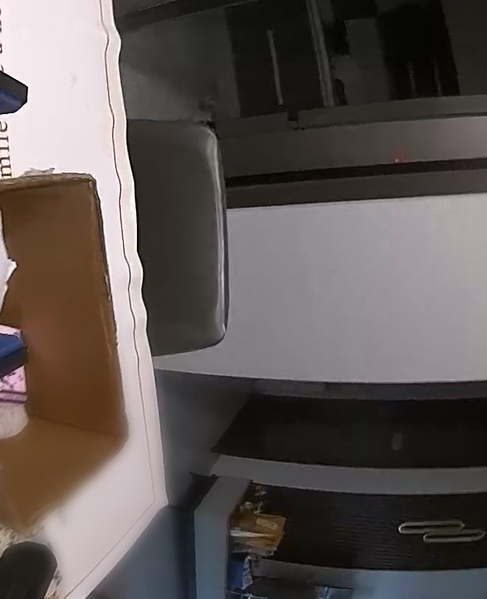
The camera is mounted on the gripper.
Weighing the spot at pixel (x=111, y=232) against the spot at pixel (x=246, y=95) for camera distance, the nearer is the spot at pixel (x=111, y=232).
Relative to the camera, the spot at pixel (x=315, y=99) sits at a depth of 3.03 metres.
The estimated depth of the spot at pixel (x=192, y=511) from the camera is 2.39 metres.
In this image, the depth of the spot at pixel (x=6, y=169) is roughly 0.41 metres.
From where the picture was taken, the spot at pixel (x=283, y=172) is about 1.48 metres away.
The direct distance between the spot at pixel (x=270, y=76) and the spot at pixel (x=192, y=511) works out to 2.93 metres.
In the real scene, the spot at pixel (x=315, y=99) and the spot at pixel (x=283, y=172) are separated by 1.89 metres, point to point.
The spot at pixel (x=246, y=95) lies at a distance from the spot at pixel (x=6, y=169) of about 3.06 metres.
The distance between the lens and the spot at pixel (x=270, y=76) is 3.06 metres.
